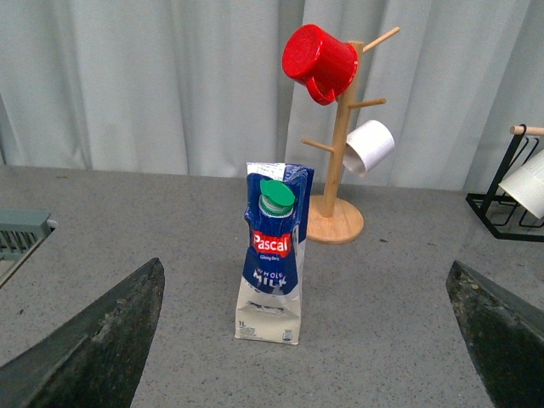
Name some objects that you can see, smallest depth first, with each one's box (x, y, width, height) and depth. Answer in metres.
- blue and white carton: [235, 163, 79, 182]; 0.336 m
- red mug: [282, 24, 76, 81]; 0.386 m
- white mug: [343, 120, 51, 57]; 0.514 m
- wooden mug tree: [302, 27, 98, 217]; 0.587 m
- black metal rack: [466, 124, 78, 118]; 0.612 m
- gray curtain: [0, 0, 544, 191]; 0.628 m

